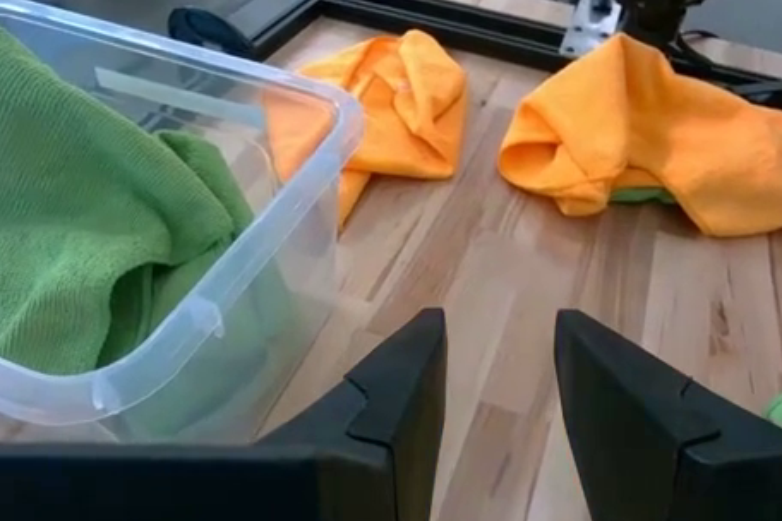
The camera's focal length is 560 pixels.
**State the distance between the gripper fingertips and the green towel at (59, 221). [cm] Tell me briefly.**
Close to 26 cm.

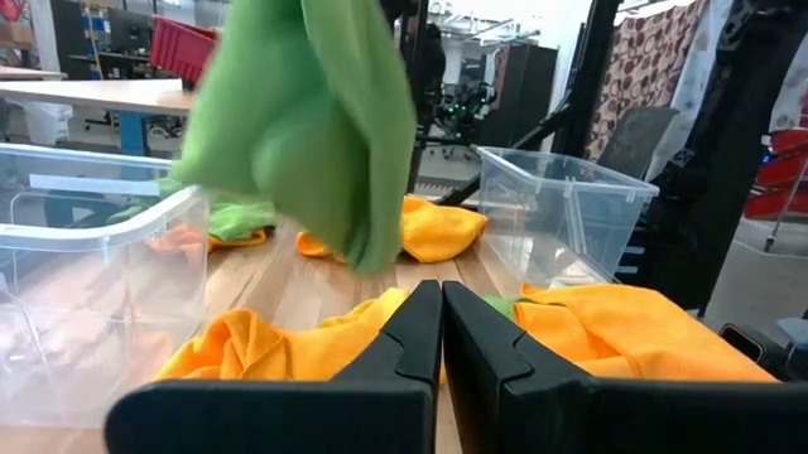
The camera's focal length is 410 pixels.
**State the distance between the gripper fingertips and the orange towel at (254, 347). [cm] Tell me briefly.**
Close to 24 cm.

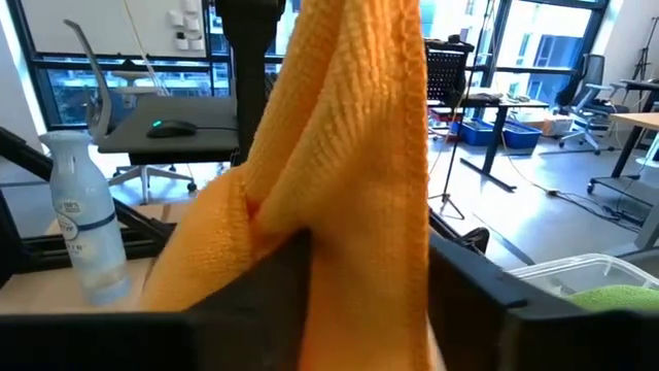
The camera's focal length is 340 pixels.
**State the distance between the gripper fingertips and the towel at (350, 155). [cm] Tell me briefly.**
Close to 3 cm.

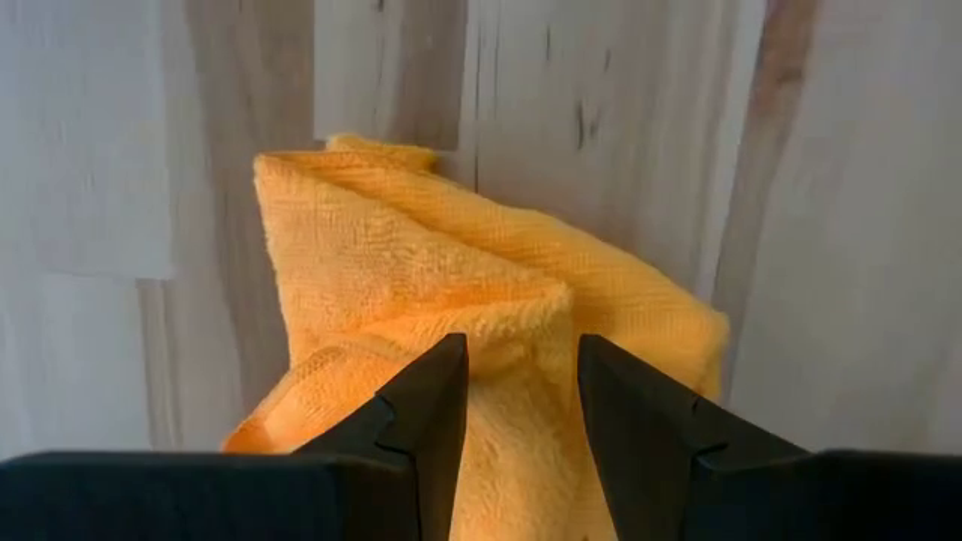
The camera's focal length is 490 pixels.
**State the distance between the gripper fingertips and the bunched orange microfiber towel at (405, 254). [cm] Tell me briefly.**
Close to 4 cm.

